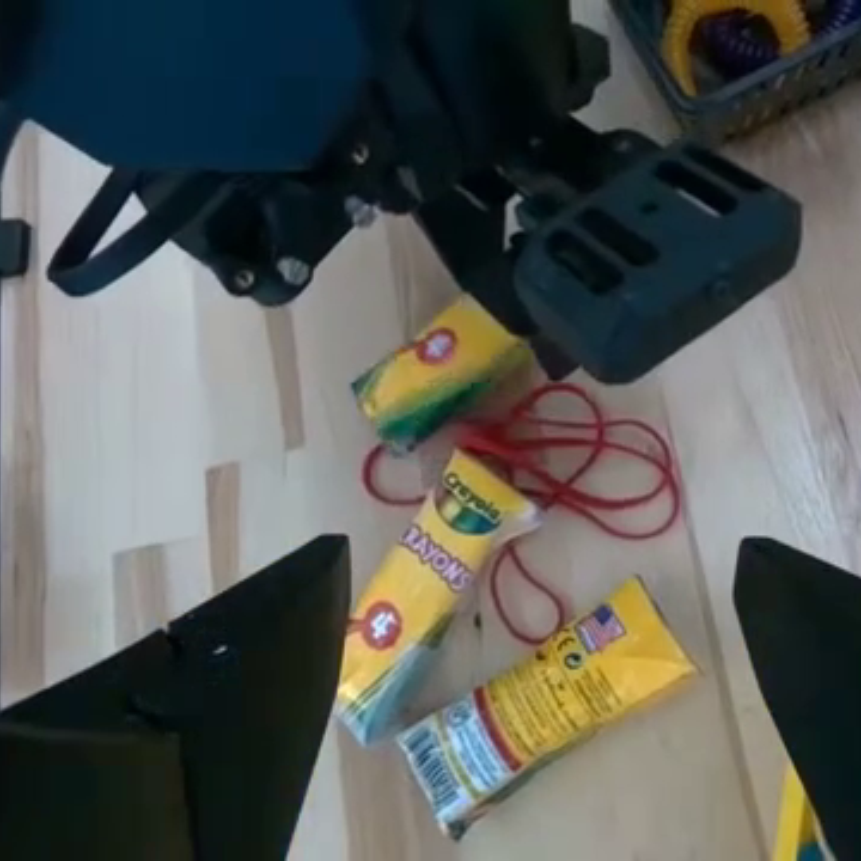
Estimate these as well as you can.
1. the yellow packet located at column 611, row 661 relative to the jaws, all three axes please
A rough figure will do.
Right by 3 centimeters, down by 9 centimeters and forward by 10 centimeters.
